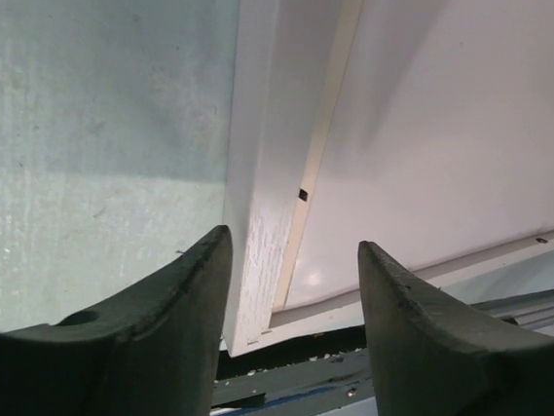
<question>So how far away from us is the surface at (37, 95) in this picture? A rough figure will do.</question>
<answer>12 cm.</answer>
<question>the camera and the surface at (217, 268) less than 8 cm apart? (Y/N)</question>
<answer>N.</answer>
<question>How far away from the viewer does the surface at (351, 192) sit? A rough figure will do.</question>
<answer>18 cm.</answer>
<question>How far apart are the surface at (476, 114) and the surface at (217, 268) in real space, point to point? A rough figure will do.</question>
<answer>13 cm.</answer>
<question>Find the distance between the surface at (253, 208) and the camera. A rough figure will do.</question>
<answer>14 cm.</answer>
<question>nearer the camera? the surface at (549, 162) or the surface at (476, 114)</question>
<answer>The surface at (476, 114).</answer>
